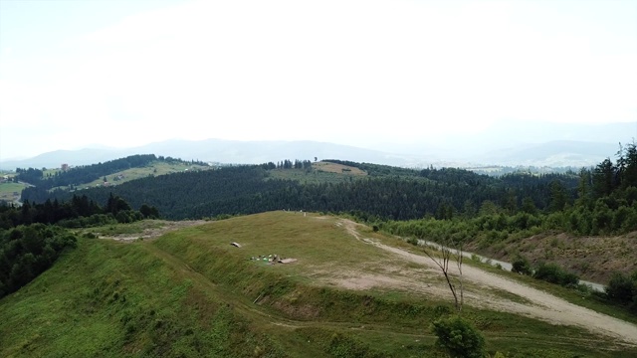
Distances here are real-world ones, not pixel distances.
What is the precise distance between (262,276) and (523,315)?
2679 centimetres

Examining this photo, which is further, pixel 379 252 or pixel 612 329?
pixel 379 252

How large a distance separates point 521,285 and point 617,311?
8.31 meters

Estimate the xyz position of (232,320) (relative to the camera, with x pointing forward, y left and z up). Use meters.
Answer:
(37.94, 7.79, -12.84)

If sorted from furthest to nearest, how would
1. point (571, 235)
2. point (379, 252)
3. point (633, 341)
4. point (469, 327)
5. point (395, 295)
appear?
point (571, 235), point (379, 252), point (395, 295), point (633, 341), point (469, 327)

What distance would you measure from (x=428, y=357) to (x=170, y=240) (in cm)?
6313

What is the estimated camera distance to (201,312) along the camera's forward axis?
139 feet

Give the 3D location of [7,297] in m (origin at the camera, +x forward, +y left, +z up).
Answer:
(74.31, 55.14, -21.08)

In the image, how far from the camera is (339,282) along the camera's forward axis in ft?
137

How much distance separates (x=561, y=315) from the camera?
32.3 meters

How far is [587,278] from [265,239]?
4740cm

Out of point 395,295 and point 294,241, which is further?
point 294,241

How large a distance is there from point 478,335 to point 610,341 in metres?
11.4

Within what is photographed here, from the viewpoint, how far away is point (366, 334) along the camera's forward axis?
3108 cm

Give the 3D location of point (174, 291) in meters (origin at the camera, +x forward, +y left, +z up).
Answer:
(49.94, 17.13, -13.46)

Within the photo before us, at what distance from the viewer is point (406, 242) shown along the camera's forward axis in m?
65.3

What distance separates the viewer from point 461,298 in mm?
31688

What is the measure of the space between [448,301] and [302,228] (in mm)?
41703

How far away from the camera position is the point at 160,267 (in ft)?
198

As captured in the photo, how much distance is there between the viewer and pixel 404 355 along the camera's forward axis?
87.9 feet

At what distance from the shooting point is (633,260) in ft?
182

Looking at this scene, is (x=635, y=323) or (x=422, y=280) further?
(x=422, y=280)

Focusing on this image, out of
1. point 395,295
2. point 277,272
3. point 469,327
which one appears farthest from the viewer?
point 277,272
